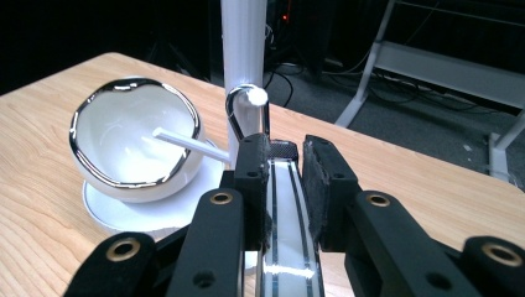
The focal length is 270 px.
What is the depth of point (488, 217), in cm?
32.0
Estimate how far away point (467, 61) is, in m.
1.273
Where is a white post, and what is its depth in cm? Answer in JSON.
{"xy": [243, 14], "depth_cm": 11.1}
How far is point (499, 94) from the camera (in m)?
1.249
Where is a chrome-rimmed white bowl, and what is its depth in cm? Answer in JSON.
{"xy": [134, 166], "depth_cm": 31.6}
